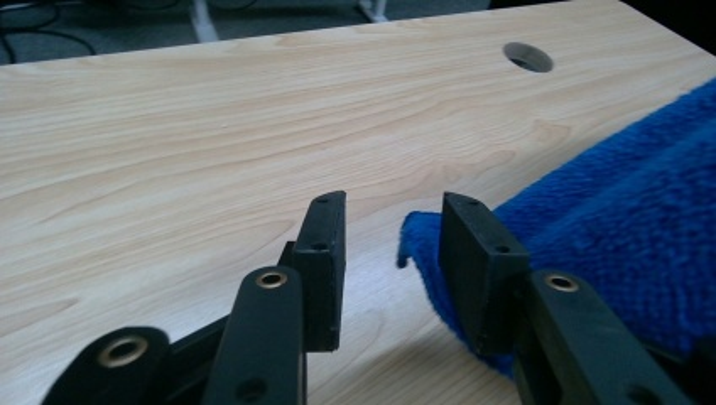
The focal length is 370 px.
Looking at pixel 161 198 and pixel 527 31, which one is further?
pixel 527 31

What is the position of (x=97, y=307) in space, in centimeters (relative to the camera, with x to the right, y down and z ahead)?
(-10.9, 4.4, 15.2)

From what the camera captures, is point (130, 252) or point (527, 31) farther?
point (527, 31)

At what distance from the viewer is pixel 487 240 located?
79 millimetres

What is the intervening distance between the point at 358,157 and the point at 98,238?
5.61 inches

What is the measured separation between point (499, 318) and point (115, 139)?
220 mm

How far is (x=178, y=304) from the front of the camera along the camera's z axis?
0.16 meters

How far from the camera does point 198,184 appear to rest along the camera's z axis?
0.20m

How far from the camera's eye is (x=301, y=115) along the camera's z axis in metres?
0.24

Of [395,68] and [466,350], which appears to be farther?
[395,68]

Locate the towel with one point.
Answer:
(623, 220)

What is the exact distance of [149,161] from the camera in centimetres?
20.1

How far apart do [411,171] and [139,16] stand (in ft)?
5.15

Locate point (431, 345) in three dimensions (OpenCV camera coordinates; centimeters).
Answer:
(3.3, 6.4, 16.6)

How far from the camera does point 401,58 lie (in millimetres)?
305

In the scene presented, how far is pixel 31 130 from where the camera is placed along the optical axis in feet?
0.66

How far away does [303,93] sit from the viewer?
25.7cm
